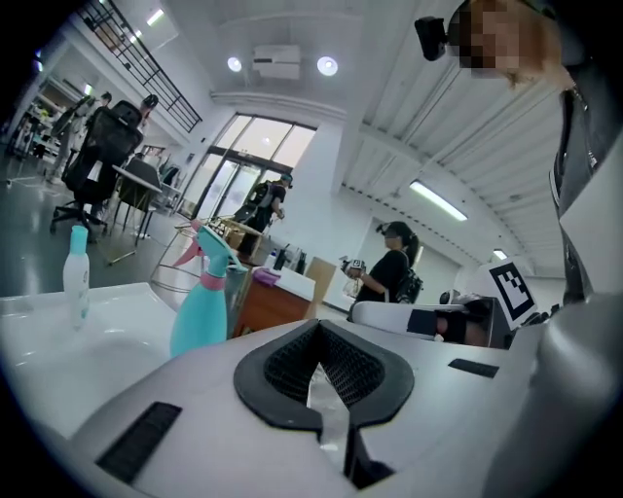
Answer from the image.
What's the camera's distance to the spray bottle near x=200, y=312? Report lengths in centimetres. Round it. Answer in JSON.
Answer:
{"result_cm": 14}
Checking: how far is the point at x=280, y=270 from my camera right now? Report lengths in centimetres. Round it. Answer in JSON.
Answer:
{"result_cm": 117}
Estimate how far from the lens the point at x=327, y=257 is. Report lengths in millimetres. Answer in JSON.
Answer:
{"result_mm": 3448}
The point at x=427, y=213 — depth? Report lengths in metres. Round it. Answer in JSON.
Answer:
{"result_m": 2.85}
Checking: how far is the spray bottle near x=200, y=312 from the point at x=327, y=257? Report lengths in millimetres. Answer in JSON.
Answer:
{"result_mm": 3333}
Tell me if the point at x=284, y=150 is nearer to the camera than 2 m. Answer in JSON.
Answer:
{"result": false}
